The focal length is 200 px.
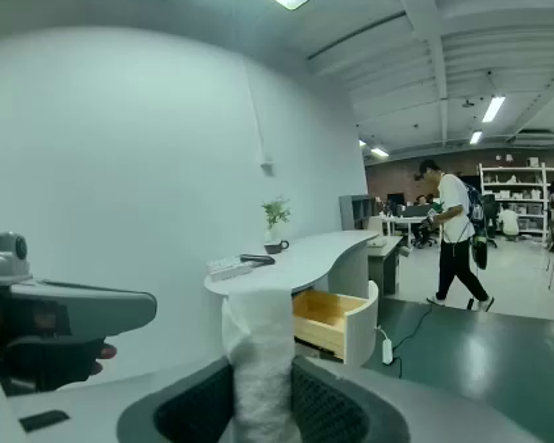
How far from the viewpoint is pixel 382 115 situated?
3479 mm

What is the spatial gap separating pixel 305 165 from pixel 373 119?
9.862 feet

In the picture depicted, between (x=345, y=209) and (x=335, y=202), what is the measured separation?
0.142 metres

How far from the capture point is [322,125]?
6.419ft

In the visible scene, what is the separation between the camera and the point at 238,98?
122.5 cm

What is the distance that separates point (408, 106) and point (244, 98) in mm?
3247

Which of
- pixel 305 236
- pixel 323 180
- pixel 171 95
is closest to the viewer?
pixel 171 95

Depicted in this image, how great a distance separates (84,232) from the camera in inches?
23.21

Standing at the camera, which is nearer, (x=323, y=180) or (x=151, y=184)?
(x=151, y=184)

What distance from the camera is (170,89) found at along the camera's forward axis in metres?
0.908

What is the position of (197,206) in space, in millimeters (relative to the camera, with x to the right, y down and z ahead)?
(-397, -85, 964)

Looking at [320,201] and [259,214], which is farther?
[320,201]

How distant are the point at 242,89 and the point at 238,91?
1.56 inches

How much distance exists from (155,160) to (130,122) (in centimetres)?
22.1

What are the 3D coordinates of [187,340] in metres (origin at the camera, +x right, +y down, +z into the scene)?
(-0.452, 0.583, 0.815)

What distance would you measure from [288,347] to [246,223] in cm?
110.3

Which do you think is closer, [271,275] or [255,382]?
[255,382]

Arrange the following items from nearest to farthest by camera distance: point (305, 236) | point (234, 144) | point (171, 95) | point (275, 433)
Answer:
point (275, 433), point (171, 95), point (234, 144), point (305, 236)

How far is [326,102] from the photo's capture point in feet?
6.851

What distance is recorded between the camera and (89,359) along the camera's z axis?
0.091 m

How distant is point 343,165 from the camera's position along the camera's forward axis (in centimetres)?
220.7

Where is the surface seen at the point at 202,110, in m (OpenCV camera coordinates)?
(-0.400, -0.636, 1.036)

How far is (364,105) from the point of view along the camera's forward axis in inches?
122.55
